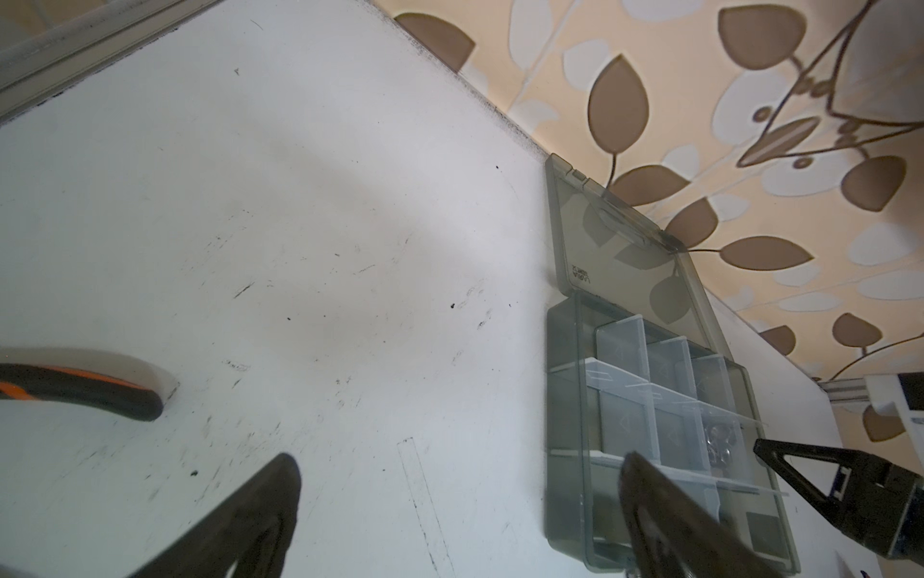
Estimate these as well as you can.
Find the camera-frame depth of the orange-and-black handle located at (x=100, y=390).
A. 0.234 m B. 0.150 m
B. 0.150 m
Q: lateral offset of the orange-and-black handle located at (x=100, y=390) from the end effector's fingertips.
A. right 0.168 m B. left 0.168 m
B. left 0.168 m
